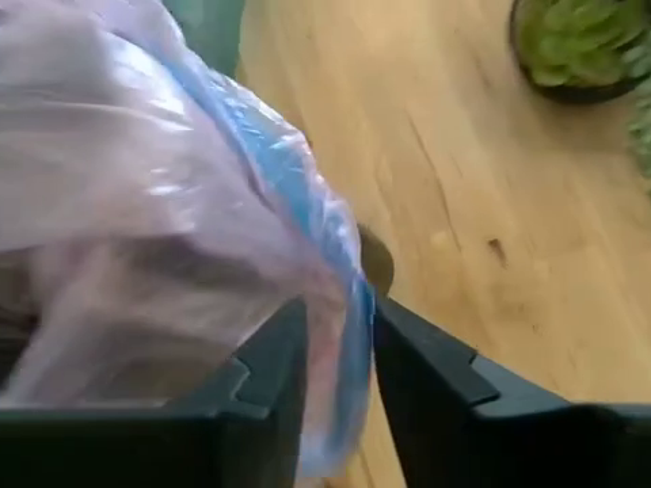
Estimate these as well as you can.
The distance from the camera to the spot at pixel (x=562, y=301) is 32 cm.
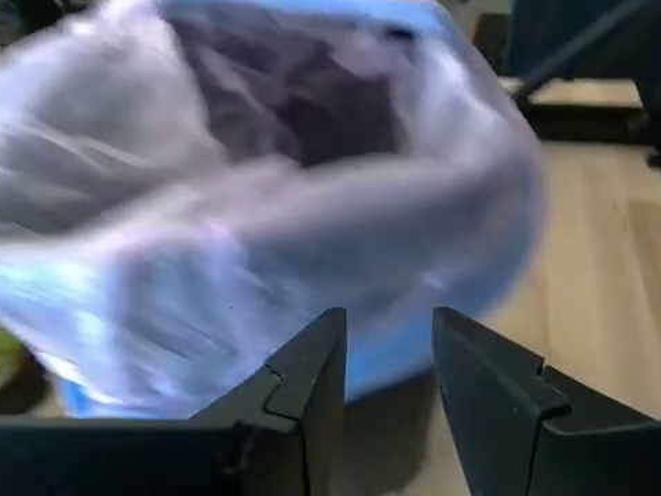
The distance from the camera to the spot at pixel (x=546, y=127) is 61 cm.
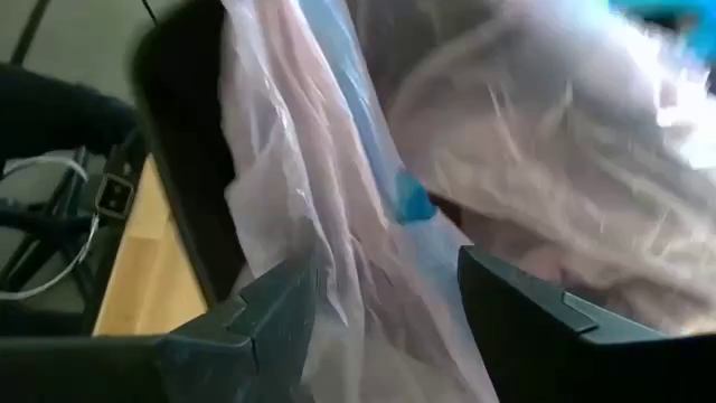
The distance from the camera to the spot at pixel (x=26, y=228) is 116 cm.
